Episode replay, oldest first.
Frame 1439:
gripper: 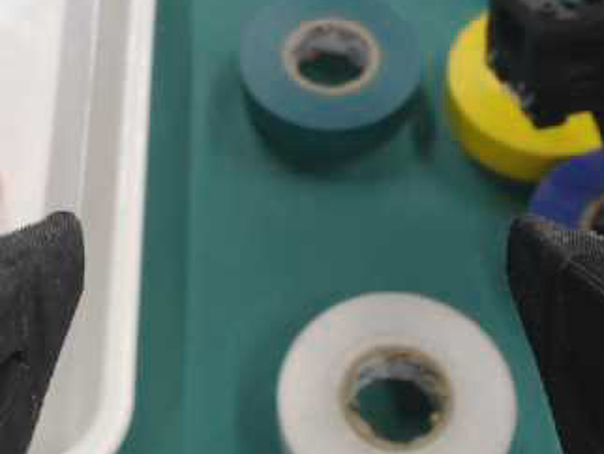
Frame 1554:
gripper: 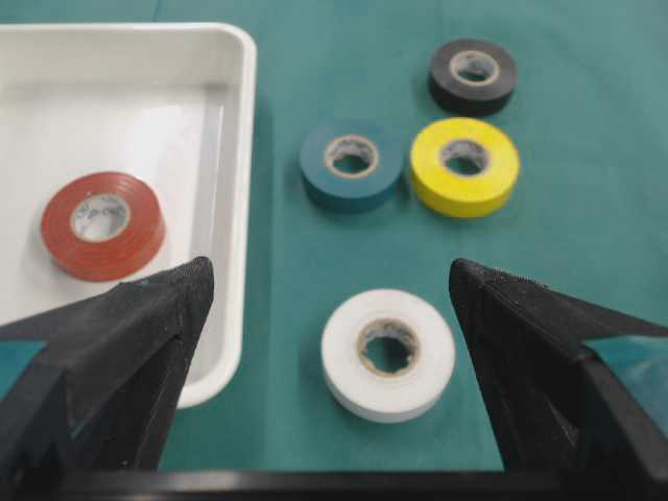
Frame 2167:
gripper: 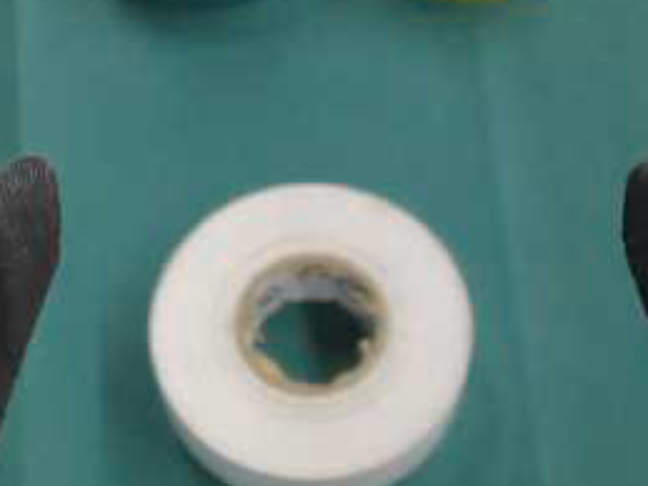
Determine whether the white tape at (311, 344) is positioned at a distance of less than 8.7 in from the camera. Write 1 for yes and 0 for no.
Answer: 0
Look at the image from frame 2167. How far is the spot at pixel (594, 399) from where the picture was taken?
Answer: Roughly 15.7 in
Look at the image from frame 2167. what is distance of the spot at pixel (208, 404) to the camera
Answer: Roughly 14.9 in
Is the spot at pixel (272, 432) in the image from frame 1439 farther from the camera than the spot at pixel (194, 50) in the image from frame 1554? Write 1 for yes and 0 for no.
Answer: 0
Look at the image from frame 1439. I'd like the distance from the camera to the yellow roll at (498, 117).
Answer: Roughly 17.7 in
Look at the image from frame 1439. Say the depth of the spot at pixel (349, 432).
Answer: Roughly 14.9 in
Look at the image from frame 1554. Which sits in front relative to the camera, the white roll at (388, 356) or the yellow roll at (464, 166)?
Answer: The white roll
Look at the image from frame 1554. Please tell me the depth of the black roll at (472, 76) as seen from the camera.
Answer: Roughly 20.9 in
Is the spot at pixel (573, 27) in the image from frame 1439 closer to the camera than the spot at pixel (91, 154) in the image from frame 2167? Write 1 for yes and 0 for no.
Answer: 1
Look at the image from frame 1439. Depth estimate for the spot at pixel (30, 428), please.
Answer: Roughly 5.7 in
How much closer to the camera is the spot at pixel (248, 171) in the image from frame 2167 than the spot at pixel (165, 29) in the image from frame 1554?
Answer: 2.6 in
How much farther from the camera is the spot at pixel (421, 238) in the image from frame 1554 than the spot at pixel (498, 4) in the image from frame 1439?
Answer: 2.9 in
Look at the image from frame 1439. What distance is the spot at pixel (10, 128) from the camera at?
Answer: Roughly 18.2 in
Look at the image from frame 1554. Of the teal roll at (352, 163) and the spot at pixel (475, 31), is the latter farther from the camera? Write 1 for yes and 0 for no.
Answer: 1
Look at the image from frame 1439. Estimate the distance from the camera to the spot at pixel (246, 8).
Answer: Roughly 19.7 in
